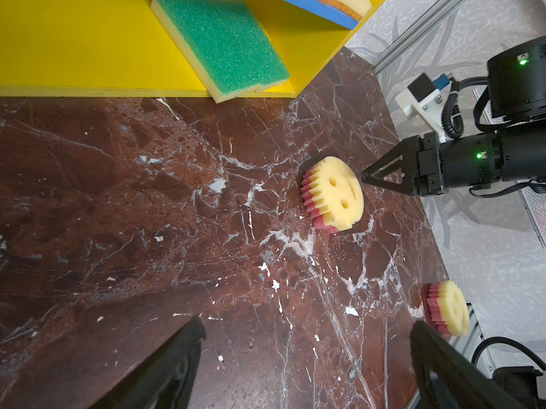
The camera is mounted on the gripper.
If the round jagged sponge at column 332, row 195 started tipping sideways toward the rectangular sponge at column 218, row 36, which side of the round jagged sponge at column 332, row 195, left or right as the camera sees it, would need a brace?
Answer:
Left
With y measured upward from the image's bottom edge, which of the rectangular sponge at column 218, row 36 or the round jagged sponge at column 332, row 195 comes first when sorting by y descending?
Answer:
The rectangular sponge
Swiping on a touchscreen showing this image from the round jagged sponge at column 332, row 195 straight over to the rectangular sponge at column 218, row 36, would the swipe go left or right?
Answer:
Left
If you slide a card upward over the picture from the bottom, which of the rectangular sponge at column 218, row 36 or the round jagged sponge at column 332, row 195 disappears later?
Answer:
The rectangular sponge
